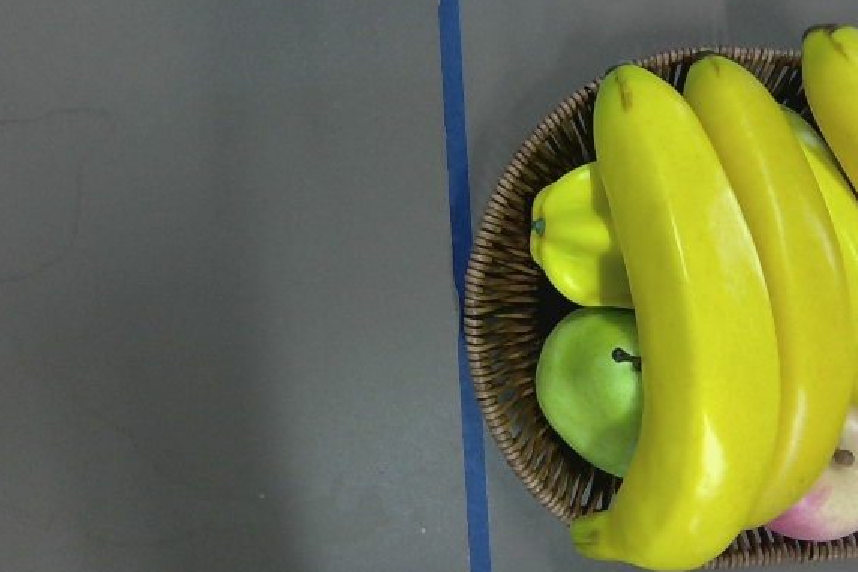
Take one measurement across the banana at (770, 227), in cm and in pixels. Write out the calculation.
True size ≈ 15.4 cm
Endpoints: (747, 71), (810, 487)
Size in the image = √((810 − 747)² + (487 − 71)²) = 421 px
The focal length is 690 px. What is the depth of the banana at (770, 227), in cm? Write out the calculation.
Depth = focal length × true size / size in the image = 690 × 15.4 / 421 = 25.2 cm
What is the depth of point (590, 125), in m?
0.305
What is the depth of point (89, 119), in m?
0.306
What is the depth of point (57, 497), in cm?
30.9
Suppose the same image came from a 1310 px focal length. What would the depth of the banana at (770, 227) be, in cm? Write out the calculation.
Depth = focal length × true size / size in the image = 1310 × 15.4 / 421 = 47.9 cm
